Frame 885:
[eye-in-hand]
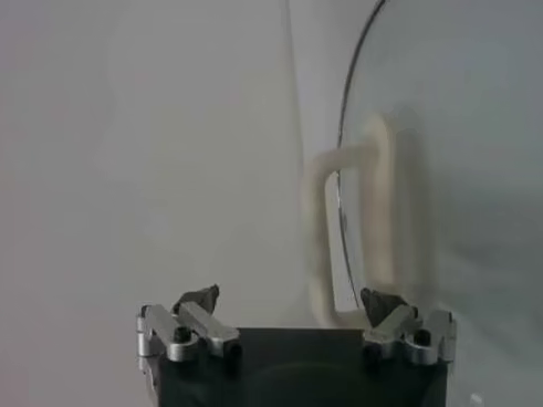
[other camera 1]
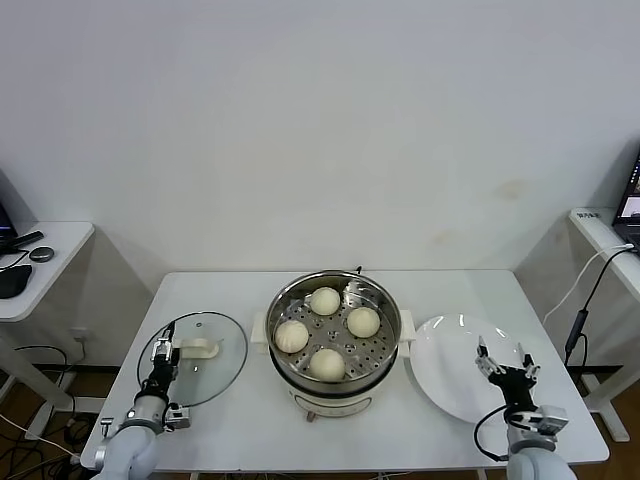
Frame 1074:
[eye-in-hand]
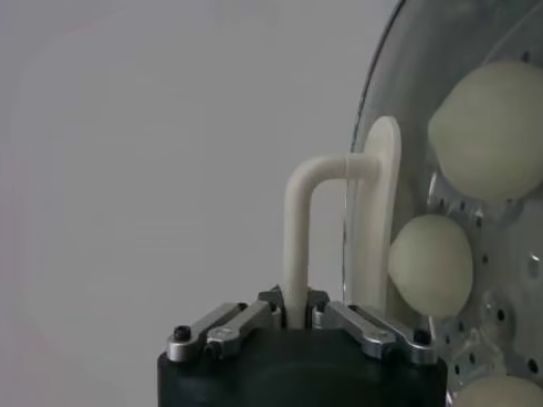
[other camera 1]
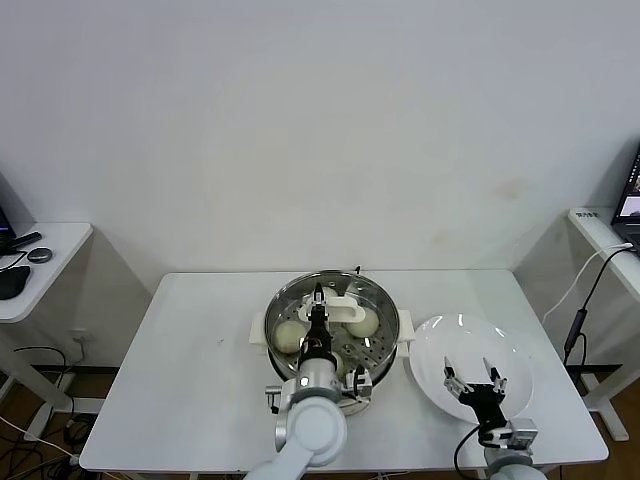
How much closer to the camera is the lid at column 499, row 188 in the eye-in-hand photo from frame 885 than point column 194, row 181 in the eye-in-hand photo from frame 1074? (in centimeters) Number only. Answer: 37.8
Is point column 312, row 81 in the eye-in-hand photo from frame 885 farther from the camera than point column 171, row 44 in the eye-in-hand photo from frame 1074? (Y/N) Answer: N
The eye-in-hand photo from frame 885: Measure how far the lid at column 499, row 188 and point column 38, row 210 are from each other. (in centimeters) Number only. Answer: 54.7
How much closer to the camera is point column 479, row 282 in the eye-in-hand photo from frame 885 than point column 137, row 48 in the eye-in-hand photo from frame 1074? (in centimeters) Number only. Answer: 33.2
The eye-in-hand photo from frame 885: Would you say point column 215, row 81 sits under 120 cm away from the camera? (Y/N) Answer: Y
